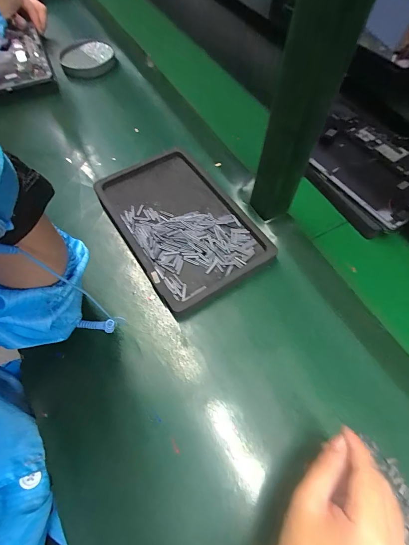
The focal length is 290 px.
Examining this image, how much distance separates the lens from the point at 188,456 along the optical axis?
31.7cm

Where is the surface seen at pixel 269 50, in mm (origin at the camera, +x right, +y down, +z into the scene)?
(155, -527, 719)

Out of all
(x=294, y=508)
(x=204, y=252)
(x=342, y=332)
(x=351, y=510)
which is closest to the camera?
(x=351, y=510)

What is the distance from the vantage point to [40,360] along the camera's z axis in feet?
1.05

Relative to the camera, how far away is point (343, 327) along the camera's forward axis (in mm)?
341

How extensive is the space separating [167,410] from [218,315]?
0.13 metres

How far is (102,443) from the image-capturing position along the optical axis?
308 mm

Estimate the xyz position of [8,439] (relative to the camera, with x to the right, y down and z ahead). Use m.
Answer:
(-0.192, 0.164, 0.275)

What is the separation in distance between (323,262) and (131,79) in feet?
1.59

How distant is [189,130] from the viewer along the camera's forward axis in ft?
1.73

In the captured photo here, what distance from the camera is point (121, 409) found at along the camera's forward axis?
32.8 centimetres

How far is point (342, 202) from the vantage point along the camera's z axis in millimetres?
437

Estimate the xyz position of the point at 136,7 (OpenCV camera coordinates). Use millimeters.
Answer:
(-156, -603, 689)

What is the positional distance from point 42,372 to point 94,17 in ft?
2.36

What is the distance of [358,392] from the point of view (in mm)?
308

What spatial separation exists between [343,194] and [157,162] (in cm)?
28.4

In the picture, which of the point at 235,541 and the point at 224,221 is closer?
the point at 235,541

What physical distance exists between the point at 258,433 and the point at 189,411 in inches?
3.22

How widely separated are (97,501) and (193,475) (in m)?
0.10

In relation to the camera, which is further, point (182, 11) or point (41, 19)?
point (182, 11)

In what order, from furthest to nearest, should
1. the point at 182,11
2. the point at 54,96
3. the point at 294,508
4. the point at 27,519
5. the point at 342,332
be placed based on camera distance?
1. the point at 182,11
2. the point at 54,96
3. the point at 342,332
4. the point at 27,519
5. the point at 294,508

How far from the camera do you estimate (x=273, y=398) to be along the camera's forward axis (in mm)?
323

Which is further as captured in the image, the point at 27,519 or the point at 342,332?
the point at 342,332
